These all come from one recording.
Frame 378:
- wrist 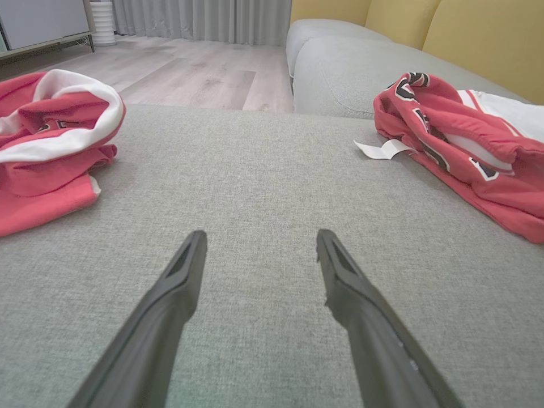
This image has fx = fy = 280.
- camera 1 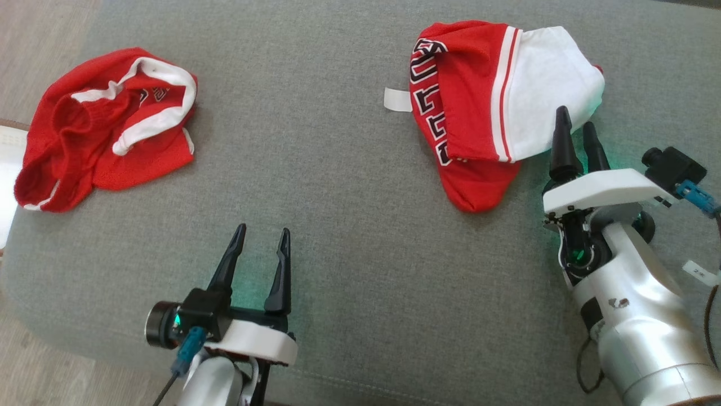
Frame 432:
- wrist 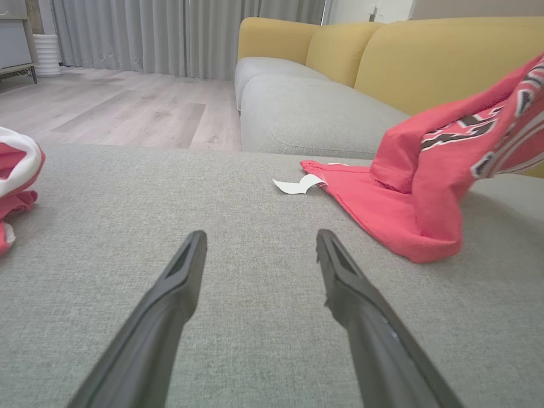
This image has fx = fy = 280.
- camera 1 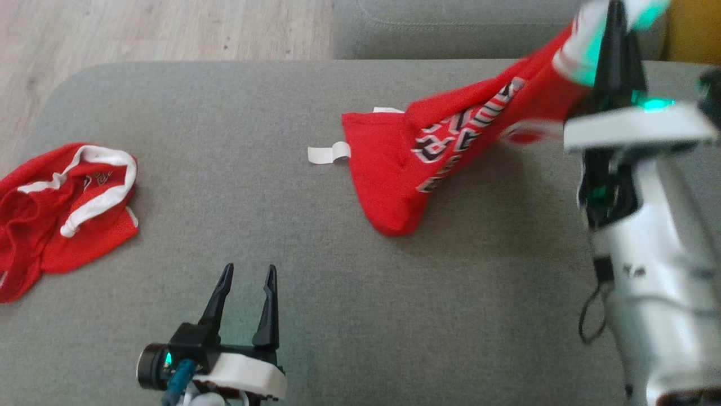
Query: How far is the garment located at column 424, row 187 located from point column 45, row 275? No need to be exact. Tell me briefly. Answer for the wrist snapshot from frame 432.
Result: I'd say 0.29 metres.
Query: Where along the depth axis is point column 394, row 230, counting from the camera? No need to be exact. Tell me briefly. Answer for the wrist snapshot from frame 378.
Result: It's roughly 0.19 metres from the lens.
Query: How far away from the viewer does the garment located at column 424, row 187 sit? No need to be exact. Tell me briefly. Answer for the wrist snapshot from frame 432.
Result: Close to 0.24 metres.
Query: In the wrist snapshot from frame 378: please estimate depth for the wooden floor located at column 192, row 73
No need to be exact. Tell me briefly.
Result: The camera is 2.01 metres from the wooden floor located at column 192, row 73.
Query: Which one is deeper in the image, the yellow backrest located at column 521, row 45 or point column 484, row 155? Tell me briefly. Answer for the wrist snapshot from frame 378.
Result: That's the yellow backrest located at column 521, row 45.
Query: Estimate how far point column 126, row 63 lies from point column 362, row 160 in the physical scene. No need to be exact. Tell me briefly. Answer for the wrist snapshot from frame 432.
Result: Best guess: 3.71 metres.
